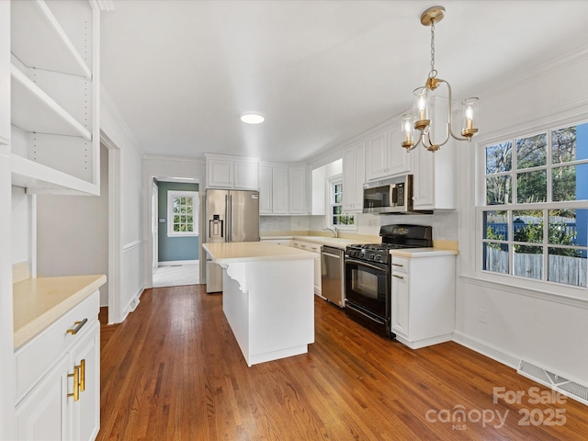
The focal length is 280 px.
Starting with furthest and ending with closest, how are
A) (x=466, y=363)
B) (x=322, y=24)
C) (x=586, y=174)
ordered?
(x=466, y=363)
(x=586, y=174)
(x=322, y=24)

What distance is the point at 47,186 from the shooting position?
1.38 m

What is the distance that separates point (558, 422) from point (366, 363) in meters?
1.21

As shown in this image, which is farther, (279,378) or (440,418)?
(279,378)

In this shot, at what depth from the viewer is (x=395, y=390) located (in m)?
1.99

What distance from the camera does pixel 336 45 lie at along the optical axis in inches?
73.8

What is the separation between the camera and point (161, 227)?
7.31 m

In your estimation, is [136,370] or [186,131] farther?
[186,131]

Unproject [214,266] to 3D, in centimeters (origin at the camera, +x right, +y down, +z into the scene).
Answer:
(-132, 77, 461)

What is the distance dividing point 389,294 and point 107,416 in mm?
2451

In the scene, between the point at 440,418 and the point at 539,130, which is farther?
the point at 539,130

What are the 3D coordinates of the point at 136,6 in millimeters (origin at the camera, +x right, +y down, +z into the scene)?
(-871, -1180, 1531)

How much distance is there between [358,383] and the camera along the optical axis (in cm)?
208

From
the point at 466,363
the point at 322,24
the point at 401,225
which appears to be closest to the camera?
the point at 322,24

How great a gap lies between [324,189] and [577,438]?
444 cm

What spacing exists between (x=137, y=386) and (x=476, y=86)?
3714 mm

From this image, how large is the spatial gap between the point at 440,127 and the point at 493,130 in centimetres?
44

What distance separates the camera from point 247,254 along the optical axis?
2.33 m

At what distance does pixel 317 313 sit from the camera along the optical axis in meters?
3.63

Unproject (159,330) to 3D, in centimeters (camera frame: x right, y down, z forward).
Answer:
(-151, 123, 310)

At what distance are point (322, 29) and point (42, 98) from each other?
150 centimetres

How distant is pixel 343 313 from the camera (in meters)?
3.63

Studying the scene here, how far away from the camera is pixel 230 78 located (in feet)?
7.56
